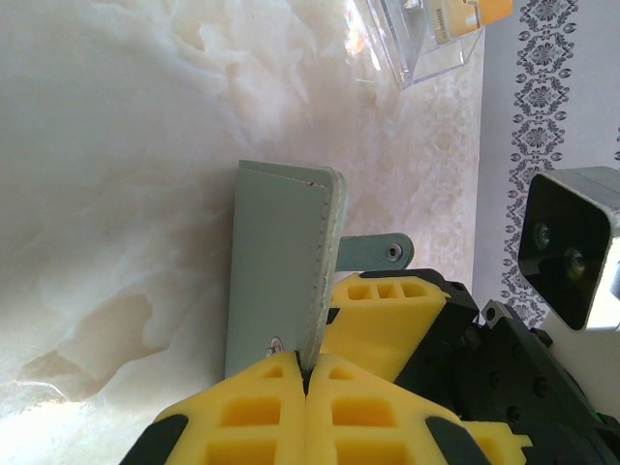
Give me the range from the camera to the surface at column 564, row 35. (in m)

About 0.537 meters.

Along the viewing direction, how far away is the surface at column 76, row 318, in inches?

About 4.4 inches.

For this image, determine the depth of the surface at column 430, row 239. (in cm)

About 40.7 centimeters.

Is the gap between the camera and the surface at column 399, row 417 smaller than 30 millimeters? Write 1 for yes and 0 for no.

0

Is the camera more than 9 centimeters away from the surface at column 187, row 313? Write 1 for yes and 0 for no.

1

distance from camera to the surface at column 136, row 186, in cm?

About 12.4 centimeters.

